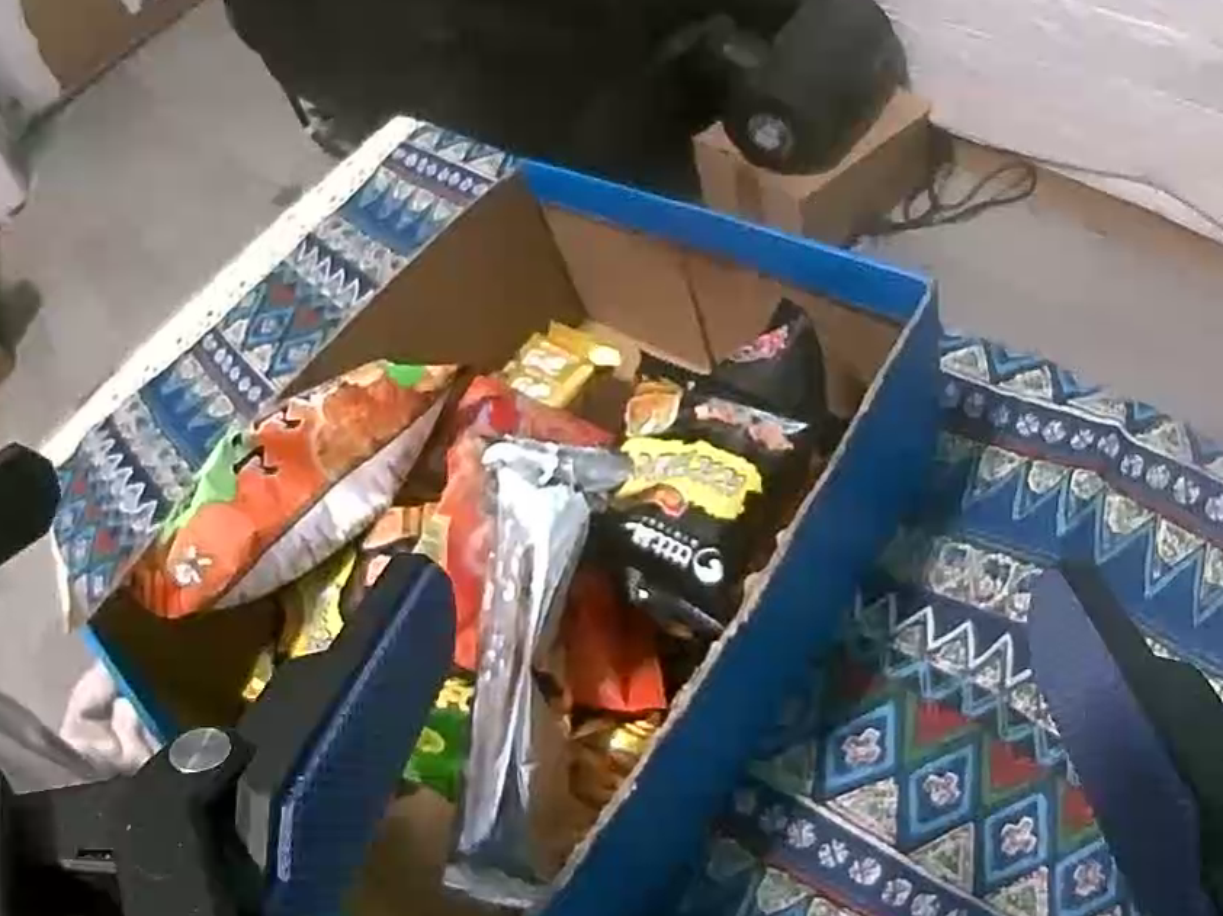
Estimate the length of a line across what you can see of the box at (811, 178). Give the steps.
Physical size: about 27.7 cm
Opposite edges: (704, 198), (933, 156)
Apparent size = sqrt((933 - 704)^2 + (198 - 156)^2) = 233 px
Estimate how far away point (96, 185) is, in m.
1.50
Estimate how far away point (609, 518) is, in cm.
27.6
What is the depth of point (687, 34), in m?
0.91
